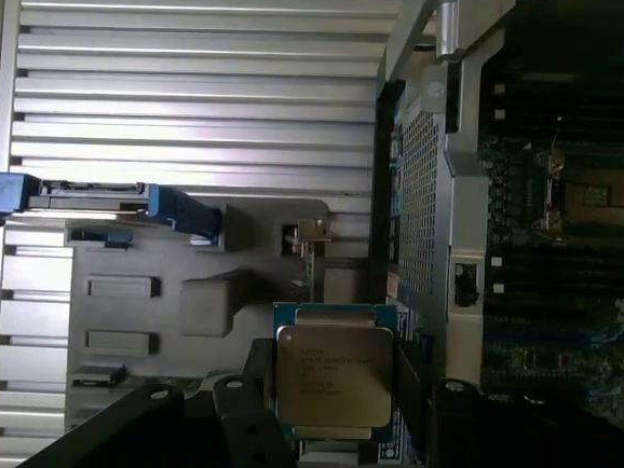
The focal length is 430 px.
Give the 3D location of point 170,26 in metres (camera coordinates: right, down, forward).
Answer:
(-0.127, -0.187, 0.374)

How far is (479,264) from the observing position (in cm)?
19.7

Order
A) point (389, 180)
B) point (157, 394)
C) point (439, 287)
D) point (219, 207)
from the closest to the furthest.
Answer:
point (157, 394) → point (439, 287) → point (219, 207) → point (389, 180)

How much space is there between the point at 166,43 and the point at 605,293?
0.428 meters

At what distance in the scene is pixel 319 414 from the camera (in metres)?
0.145

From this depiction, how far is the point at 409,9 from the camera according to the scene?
244mm

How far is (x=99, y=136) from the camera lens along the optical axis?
0.370m

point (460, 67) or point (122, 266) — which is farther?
point (122, 266)

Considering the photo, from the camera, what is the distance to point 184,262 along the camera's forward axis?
35.7 centimetres

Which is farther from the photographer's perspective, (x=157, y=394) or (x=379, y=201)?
(x=379, y=201)

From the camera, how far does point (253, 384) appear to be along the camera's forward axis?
0.111 metres

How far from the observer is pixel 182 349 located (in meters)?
0.354

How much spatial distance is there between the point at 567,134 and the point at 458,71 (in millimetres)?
190

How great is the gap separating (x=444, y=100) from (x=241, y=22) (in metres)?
0.239

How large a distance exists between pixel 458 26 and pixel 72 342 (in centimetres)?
36.7

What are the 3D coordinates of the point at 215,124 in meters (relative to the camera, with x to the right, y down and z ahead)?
(-0.085, -0.097, 0.372)

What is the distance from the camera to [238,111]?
37.2cm
